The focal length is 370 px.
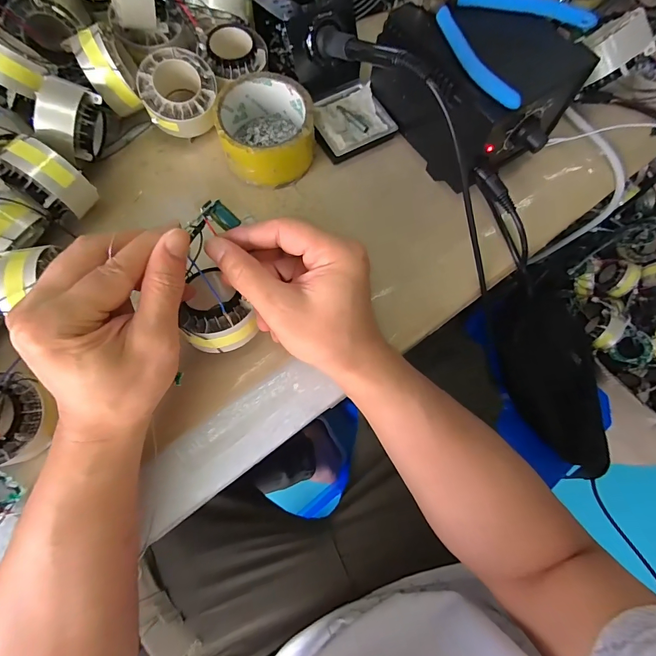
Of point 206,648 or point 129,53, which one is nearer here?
point 129,53

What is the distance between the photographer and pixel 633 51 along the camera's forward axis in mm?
321

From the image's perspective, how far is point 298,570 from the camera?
0.41 meters

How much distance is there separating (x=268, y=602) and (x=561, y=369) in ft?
1.59

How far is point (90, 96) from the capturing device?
1.002 feet

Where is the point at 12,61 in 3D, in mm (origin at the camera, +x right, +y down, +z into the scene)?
(-241, -204, 276)

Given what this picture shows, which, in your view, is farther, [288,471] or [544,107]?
[288,471]

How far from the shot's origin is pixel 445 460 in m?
0.27

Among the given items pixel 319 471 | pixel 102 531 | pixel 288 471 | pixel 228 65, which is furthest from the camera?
pixel 319 471

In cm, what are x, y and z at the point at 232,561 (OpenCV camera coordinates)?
(-10.9, 26.8, 42.1)

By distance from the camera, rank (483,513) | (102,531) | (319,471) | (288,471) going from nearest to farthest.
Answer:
(102,531) < (483,513) < (288,471) < (319,471)

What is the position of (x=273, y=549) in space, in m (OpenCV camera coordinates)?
(-0.064, 0.257, 0.426)

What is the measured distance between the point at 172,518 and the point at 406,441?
0.605 feet

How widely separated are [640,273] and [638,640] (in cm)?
66.0

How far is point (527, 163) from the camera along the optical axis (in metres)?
0.36

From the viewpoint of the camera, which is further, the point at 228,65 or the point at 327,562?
the point at 327,562

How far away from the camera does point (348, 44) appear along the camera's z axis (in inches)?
11.56

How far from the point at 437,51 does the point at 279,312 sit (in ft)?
0.80

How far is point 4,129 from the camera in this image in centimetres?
28.8

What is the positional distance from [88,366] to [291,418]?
153 mm

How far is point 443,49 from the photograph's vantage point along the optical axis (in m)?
0.28

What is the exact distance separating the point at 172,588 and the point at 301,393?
307mm

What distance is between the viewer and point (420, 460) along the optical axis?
278mm
